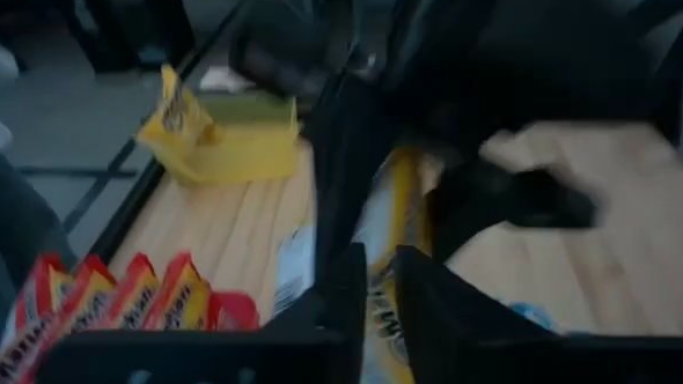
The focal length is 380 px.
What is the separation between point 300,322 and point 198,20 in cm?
375.8

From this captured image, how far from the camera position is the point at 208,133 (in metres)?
0.535

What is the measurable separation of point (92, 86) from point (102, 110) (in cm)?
39.3

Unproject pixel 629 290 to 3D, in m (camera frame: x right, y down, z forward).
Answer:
(0.293, 0.101, 0.368)

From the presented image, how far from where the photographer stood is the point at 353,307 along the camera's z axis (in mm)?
67

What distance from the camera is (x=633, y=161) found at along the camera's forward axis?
0.500 meters

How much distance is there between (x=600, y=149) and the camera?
1.712ft

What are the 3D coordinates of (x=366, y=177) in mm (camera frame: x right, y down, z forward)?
(10, -6, 149)

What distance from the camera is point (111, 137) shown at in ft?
7.264

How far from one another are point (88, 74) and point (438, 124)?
10.924 feet

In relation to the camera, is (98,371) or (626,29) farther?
(626,29)

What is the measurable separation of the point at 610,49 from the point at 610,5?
0.012 meters

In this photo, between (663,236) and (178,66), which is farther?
(178,66)

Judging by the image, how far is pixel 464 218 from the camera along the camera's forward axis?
0.162 meters

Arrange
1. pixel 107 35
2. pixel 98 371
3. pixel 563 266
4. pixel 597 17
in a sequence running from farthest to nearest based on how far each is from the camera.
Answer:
pixel 107 35
pixel 563 266
pixel 597 17
pixel 98 371

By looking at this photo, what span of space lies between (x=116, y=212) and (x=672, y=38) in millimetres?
767

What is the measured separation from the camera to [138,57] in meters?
2.742

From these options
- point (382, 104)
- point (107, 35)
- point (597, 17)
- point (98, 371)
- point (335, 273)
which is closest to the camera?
point (98, 371)

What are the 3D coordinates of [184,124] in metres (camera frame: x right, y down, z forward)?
(-0.204, -0.088, 0.494)

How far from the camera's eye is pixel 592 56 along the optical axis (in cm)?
11.2

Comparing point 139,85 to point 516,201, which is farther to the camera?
point 139,85

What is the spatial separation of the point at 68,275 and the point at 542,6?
0.364 metres

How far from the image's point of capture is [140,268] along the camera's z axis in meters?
0.296
